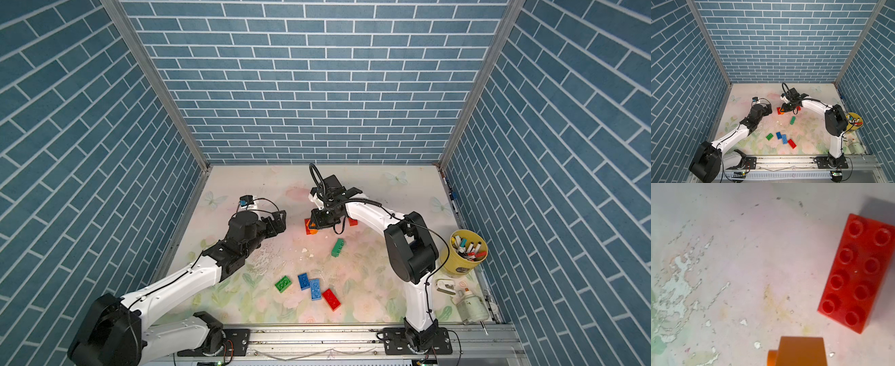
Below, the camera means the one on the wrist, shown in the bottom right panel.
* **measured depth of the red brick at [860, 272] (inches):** 5.6
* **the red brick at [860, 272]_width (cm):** 3.2
